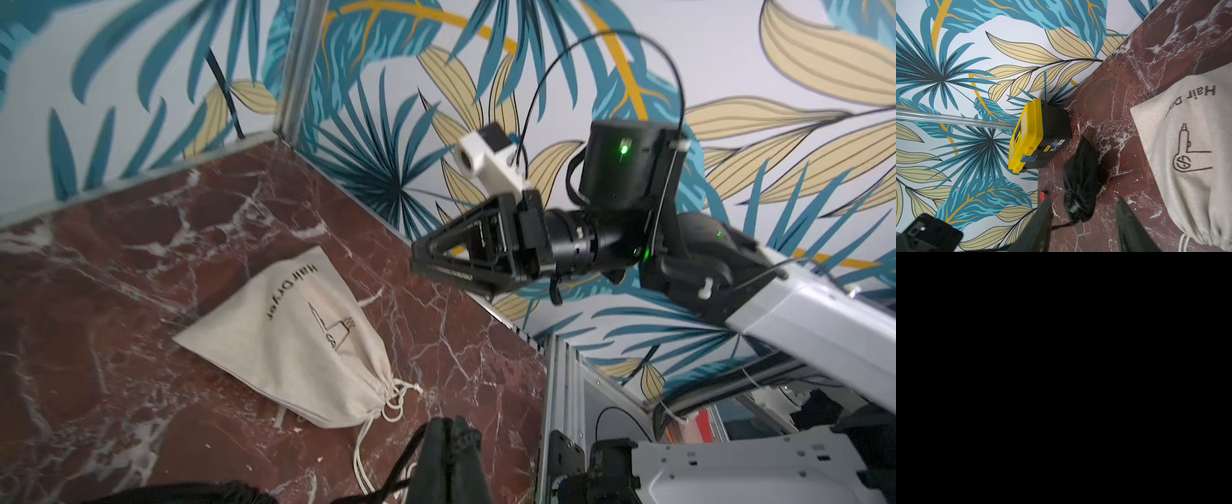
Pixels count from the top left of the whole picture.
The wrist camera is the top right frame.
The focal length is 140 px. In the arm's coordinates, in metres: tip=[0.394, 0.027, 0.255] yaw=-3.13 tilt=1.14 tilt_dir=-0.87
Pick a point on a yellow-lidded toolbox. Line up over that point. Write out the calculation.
Yellow-lidded toolbox: pixel (1031, 137)
Spot straight below the gripper: (1188, 189)
Error right in the picture ≈ -0.416 m
Error up in the picture ≈ 0.124 m
Picture right, in the arm's axes = (cos(yaw), sin(yaw)) = (cos(-3.13), sin(-3.13)) = (-1.000, -0.012)
Picture up, in the arm's axes = (-sin(yaw), cos(yaw)) = (0.012, -1.000)
Move = error right * picture right + error up * picture up = -0.416 * (-1.000, -0.012) + 0.124 * (0.012, -1.000) = (0.417, -0.119) m
New position = tip + move = (0.394, 0.027) + (0.417, -0.119) = (0.811, -0.092) m
Length of the move = sqrt(0.417^2 + (-0.119)^2) = 0.434 m
Lined up before moving (within 0.02 m)? 0.434 >= 0.02, so no
